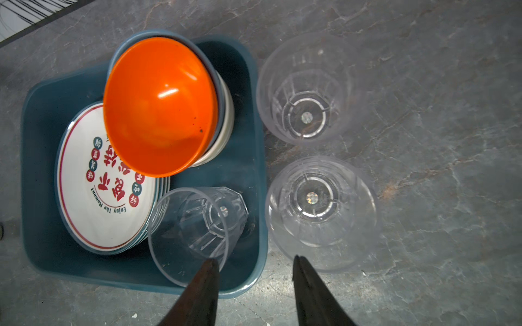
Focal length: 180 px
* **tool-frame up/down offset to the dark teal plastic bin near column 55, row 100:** up 42mm
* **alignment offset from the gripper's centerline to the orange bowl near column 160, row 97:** left 93mm, then up 58mm
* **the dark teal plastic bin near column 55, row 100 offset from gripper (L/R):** left 293mm
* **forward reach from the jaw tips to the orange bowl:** 132mm
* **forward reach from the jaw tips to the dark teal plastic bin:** 222mm
